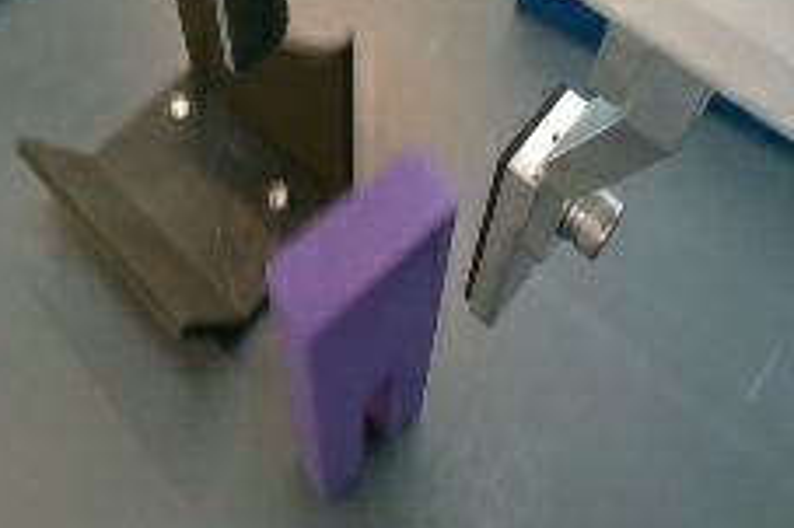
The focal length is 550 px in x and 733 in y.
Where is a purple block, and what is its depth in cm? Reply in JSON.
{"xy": [358, 295], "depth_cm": 13.8}
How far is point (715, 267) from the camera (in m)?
0.255
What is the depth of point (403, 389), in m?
0.200
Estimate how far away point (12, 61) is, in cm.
33.7
